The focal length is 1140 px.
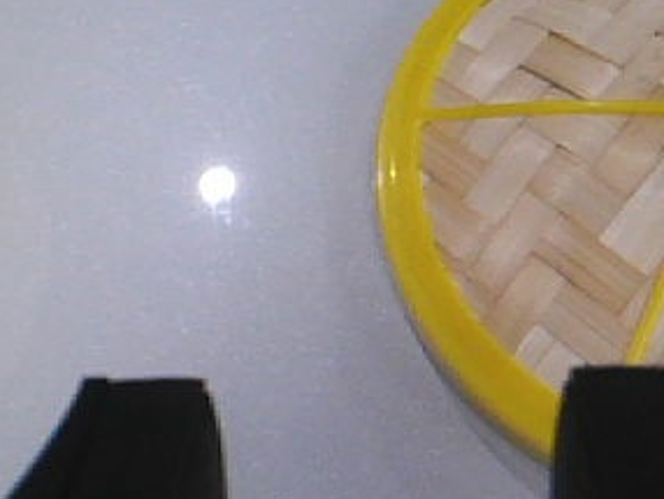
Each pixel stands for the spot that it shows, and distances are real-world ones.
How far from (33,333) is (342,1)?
6.40 inches

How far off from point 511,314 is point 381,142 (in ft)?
0.25

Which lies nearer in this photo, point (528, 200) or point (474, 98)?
point (528, 200)

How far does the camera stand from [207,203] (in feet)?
1.27

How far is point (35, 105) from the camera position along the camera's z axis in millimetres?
416

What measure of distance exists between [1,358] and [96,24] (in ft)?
0.44

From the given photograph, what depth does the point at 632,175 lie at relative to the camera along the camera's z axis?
335 millimetres

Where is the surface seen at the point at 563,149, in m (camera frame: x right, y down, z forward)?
(0.070, -0.030, 0.345)

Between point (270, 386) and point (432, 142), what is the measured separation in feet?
0.30

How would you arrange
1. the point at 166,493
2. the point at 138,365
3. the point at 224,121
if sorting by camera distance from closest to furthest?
1. the point at 166,493
2. the point at 138,365
3. the point at 224,121

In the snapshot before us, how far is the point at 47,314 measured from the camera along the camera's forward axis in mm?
376

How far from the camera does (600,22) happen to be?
366 mm

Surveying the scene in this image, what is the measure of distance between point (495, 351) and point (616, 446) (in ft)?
0.77

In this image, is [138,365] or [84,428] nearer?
[84,428]

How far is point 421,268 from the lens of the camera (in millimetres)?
346

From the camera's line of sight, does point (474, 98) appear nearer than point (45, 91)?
Yes

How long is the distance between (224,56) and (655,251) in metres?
0.18

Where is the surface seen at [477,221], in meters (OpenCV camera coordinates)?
(0.044, -0.008, 0.346)

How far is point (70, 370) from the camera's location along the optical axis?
14.45 inches

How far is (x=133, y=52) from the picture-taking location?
0.42 meters

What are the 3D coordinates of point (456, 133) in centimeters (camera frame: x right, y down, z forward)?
(4.0, -3.7, 36.3)

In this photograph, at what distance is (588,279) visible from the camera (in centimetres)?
32.8

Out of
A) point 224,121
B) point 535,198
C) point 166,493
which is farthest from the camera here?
point 224,121
